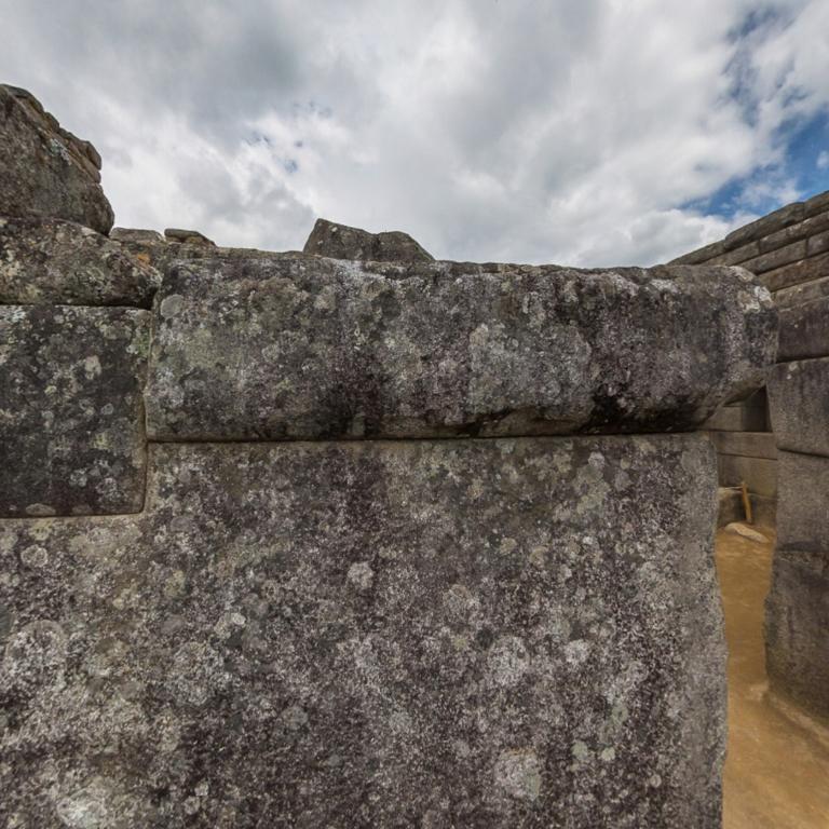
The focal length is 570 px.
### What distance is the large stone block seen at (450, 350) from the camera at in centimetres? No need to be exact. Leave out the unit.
110

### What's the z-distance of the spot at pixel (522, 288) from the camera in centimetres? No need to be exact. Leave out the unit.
113

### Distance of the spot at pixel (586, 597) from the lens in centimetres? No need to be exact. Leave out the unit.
113

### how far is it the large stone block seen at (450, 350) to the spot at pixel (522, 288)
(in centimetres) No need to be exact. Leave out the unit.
20

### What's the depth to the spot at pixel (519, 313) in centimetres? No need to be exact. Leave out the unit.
112

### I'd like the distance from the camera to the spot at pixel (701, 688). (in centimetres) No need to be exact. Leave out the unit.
114

